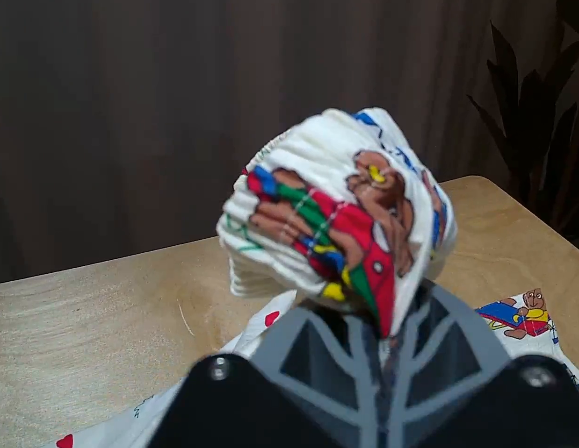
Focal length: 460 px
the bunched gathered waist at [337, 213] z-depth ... 10.0 centimeters.
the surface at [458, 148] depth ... 117.6 centimeters.
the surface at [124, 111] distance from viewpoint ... 84.0 centimeters.
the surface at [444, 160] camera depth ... 118.7 centimeters.
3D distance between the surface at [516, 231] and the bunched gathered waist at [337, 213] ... 38.4 centimeters.
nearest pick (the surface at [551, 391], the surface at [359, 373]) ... The surface at [551, 391].
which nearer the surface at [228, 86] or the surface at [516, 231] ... The surface at [516, 231].
